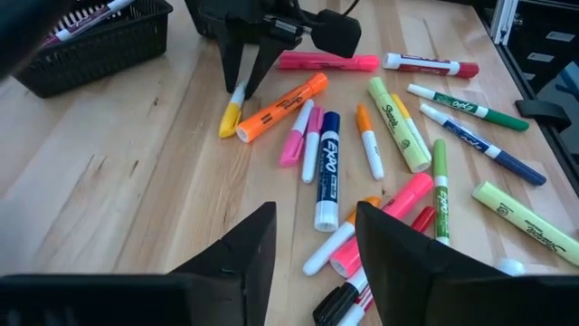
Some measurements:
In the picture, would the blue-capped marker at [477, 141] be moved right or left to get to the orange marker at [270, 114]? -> Left.
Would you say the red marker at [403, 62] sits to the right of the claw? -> Yes.
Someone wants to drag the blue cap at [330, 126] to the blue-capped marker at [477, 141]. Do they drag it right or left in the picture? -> Right.
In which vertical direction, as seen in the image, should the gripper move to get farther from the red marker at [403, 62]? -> Down.
